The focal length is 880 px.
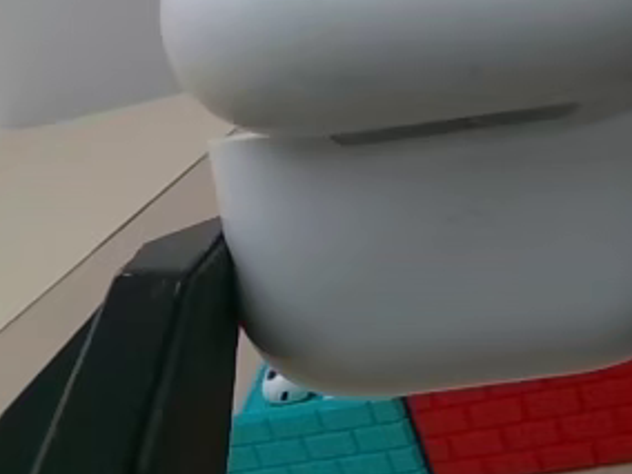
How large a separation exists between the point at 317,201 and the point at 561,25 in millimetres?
29

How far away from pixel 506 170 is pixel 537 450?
0.15 m

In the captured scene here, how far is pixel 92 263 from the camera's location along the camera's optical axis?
477mm

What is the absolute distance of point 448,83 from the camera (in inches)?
2.91

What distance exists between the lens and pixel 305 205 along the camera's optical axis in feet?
0.28

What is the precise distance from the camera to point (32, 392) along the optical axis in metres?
0.07

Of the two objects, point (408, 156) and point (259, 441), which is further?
point (259, 441)

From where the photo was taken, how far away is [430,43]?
0.07 metres

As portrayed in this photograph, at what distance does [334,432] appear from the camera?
22.8 centimetres

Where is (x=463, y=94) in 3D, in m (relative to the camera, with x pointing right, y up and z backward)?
(0.013, 0.012, -0.075)

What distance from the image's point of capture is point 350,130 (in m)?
0.08

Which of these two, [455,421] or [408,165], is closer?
[408,165]

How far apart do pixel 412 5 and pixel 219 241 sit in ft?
0.11

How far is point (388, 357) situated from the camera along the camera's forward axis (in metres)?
0.09

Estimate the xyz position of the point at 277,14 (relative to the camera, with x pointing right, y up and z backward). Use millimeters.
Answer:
(-3, 18, -72)

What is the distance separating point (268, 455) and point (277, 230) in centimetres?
16.1

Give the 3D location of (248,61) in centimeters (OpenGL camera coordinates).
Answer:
(-0.6, 1.5, -7.3)

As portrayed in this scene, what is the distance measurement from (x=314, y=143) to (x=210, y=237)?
1.7cm

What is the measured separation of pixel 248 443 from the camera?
0.24 metres
